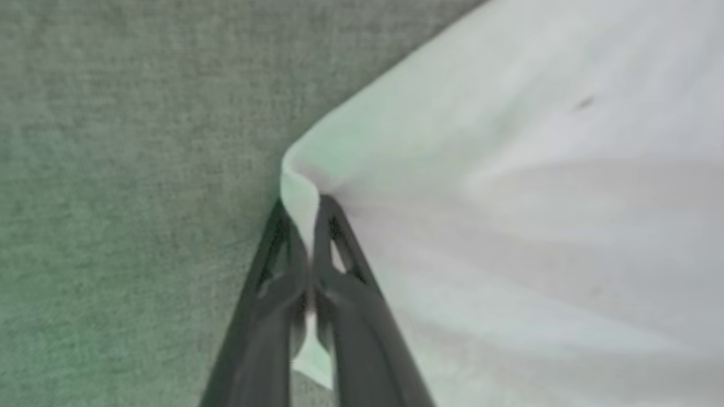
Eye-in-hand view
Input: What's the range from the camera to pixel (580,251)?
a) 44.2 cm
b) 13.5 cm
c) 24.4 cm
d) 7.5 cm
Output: b
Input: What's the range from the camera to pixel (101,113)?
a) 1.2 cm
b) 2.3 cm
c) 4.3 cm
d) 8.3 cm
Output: d
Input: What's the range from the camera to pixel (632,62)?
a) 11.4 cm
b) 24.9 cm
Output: a
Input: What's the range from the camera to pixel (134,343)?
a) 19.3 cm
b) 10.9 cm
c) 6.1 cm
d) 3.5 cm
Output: b
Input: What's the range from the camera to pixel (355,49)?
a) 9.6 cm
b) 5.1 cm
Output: a
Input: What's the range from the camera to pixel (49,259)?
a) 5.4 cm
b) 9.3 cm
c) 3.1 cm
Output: b
